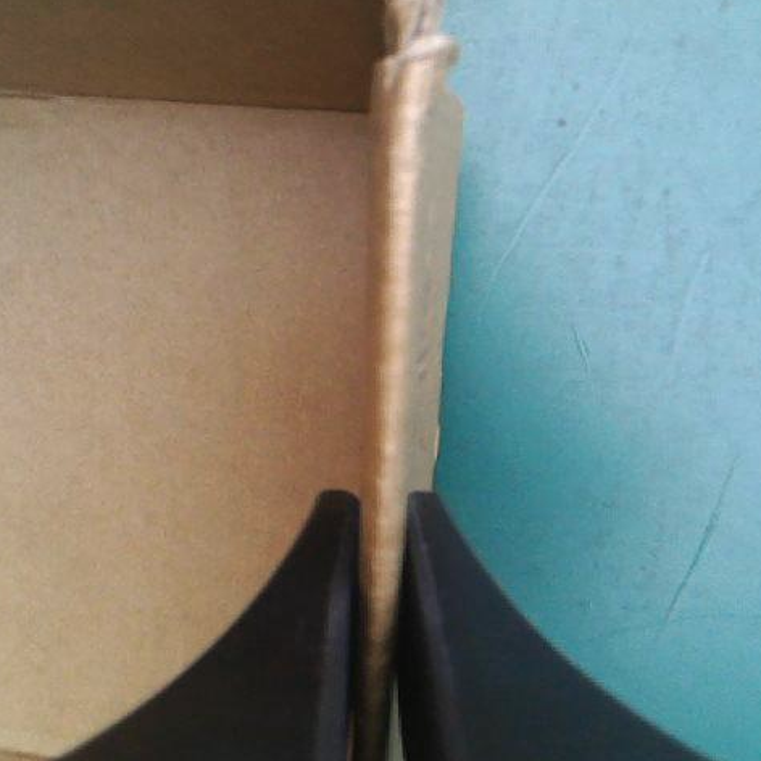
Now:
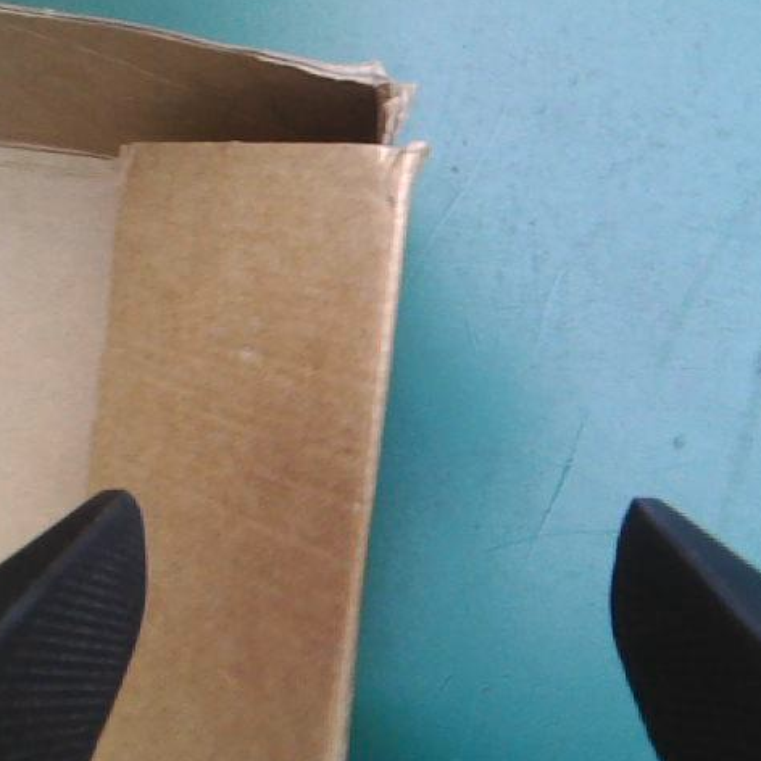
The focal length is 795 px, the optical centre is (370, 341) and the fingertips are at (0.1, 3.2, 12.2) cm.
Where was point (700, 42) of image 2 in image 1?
out of view
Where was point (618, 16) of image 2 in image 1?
out of view
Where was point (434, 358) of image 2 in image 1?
[529, 376]
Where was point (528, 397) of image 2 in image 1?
[656, 428]
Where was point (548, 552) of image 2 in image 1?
[683, 642]
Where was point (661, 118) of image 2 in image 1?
out of view
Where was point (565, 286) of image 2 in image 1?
[710, 276]
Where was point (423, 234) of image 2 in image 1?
[518, 210]
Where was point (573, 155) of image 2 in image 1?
[722, 100]
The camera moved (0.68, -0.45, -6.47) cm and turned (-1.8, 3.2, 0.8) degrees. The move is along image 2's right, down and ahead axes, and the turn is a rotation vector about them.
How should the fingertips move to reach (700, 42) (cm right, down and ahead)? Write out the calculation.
Match in image 1: out of view, so can't triangulate
Estimated depth ≈ 25.4 cm
Right of the camera ≈ 10.4 cm
Down from the camera ≈ -9.4 cm
From the fingertips = (right, down, depth) - fingertips = (10.4, -9.4, 25.4) - (0.1, 3.2, 12.2) = (10.3, -12.6, 13.2) cm
Between the fingers? no
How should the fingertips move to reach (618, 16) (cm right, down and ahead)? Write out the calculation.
Match in image 1: out of view, so can't triangulate
Estimated depth ≈ 25.5 cm
Right of the camera = (x - centre x) * depth / focal length = (618 - 370) * 25.5 / 795 = 8.0 cm
Down from the camera = (y - centre y) * depth / focal length = (16 - 341) * 25.5 / 795 = -10.4 cm
From the fingertips = (right, down, depth) - fingertips = (8.0, -10.4, 25.5) - (0.1, 3.2, 12.2) = (7.9, -13.6, 13.3) cm
Between the fingers? no
